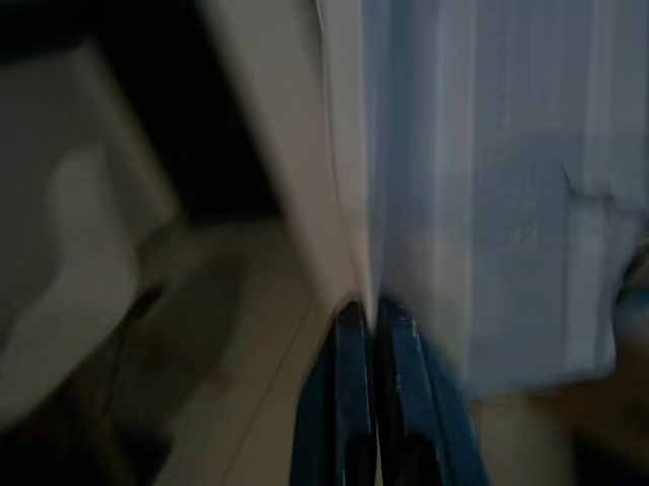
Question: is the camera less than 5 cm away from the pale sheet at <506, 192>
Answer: No.

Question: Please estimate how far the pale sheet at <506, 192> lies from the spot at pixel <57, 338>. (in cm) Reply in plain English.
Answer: A string stretched from the pale sheet at <506, 192> to the spot at pixel <57, 338> would measure 102.9 cm.

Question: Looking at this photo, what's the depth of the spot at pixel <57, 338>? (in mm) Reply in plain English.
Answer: Relative to the camera, the spot at pixel <57, 338> sits at a depth of 893 mm.

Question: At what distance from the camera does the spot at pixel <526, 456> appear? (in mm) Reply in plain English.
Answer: Along the camera's viewing axis, the spot at pixel <526, 456> is 852 mm out.

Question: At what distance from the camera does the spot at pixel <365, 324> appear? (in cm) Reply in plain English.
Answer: The spot at pixel <365, 324> appears at a camera distance of 8.7 cm.

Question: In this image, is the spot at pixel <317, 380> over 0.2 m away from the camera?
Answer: No.

